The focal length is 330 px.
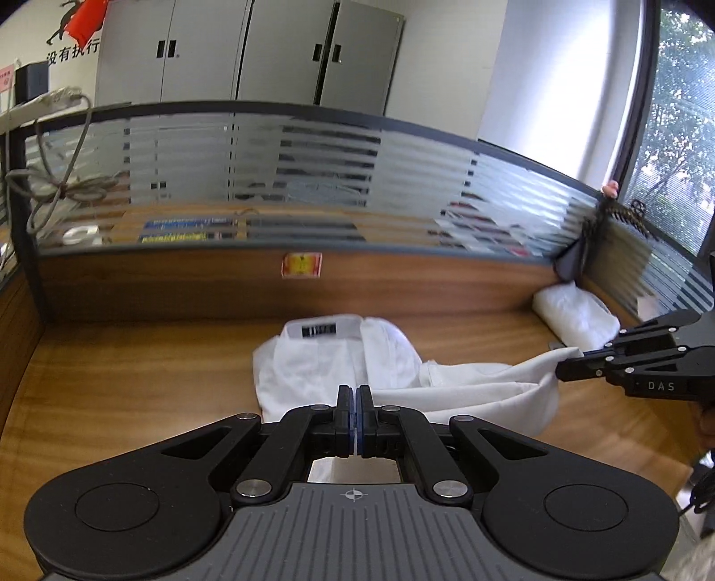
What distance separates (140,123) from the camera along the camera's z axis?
298 millimetres

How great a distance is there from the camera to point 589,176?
4.112 feet

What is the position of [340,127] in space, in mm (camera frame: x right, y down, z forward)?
(-21, -223, 386)

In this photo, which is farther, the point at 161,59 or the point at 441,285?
the point at 161,59

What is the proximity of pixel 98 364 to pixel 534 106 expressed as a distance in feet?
5.231

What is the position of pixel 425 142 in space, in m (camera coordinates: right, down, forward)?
(0.098, -0.227, 0.428)

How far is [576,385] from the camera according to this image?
1.637ft

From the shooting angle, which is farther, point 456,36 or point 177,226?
point 456,36

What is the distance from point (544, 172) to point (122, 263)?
0.701 m

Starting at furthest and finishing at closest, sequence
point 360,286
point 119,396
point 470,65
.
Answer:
point 470,65 → point 360,286 → point 119,396

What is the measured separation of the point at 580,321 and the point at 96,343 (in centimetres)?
88.3

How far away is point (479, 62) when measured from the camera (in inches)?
39.96

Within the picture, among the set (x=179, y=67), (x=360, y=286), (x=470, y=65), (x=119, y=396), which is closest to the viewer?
(x=119, y=396)

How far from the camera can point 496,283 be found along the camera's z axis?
0.623 m

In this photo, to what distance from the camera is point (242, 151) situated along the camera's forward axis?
0.367 metres

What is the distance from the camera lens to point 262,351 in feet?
1.375

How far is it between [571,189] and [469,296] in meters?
0.320

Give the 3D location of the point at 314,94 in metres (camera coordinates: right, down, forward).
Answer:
(-0.245, -1.217, 1.667)

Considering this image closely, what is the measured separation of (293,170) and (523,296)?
55.5 cm

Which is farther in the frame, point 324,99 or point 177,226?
point 324,99

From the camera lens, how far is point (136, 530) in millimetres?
38

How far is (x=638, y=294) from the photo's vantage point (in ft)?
1.821

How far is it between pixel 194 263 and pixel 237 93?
1.682 meters
